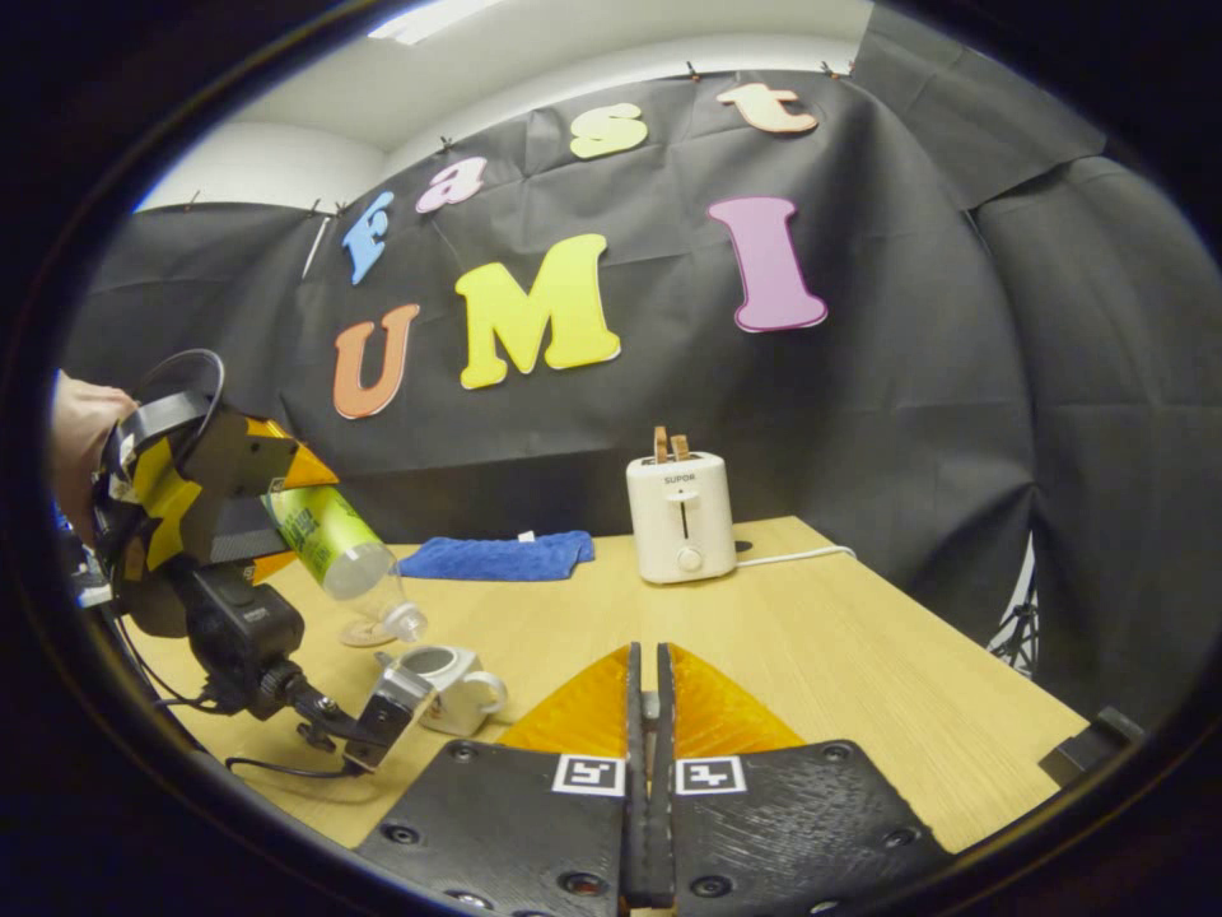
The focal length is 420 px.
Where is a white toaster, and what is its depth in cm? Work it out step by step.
Pixel: (677, 488)
Opposite edges: (631, 523), (730, 510)
Apparent size = sqrt((730 - 631)^2 + (523 - 510)^2) = 100 px
True size ≈ 12.4 cm
Depth = focal length * true size / apparent size = 420 * 12.4 / 100 = 52.1 cm
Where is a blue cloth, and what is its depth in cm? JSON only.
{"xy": [451, 558], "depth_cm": 68.0}
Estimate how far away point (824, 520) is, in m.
0.737
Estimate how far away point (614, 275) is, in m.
0.703
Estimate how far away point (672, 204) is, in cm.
65.2
